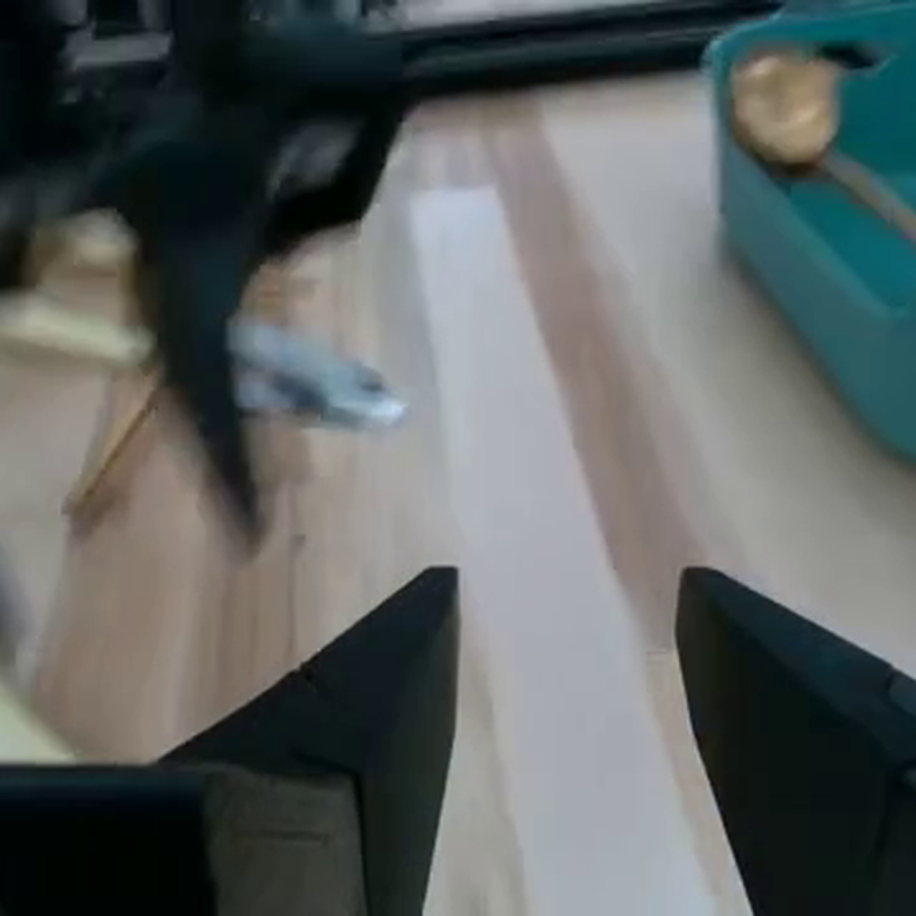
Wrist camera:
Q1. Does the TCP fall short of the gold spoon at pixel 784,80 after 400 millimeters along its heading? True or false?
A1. false

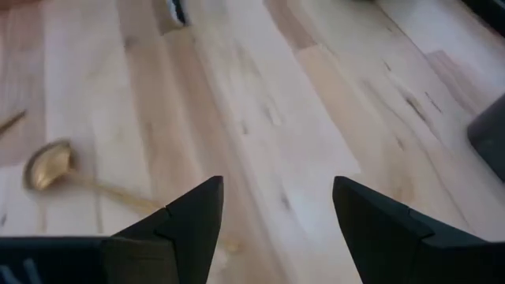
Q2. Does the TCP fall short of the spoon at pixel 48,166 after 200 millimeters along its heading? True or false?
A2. false

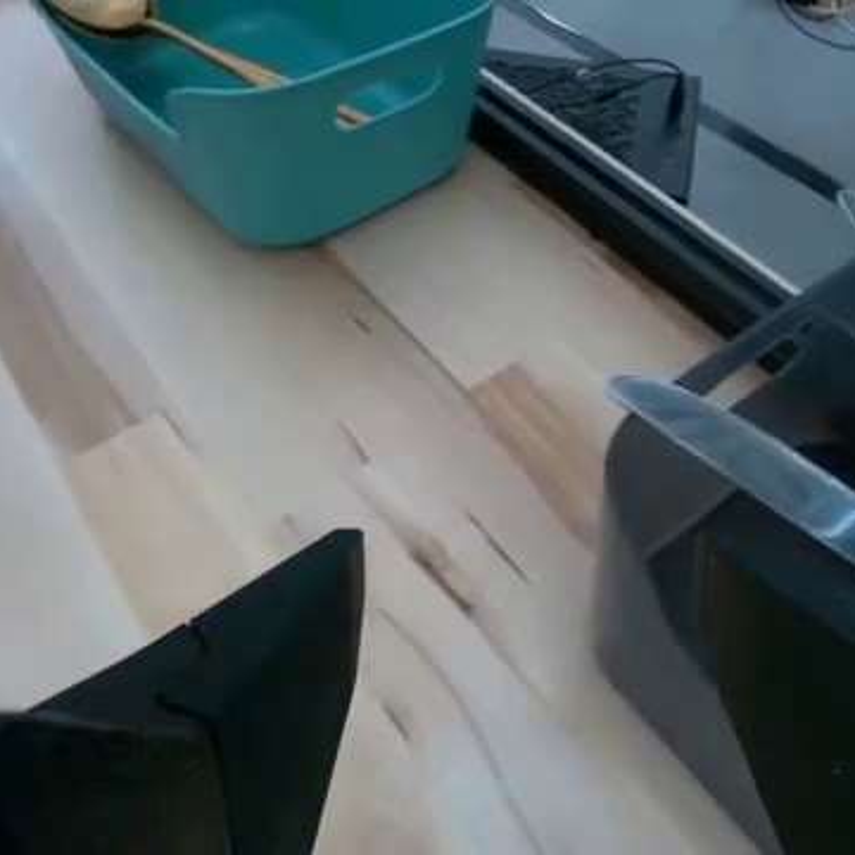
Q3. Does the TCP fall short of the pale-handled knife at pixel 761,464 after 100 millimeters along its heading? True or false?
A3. false

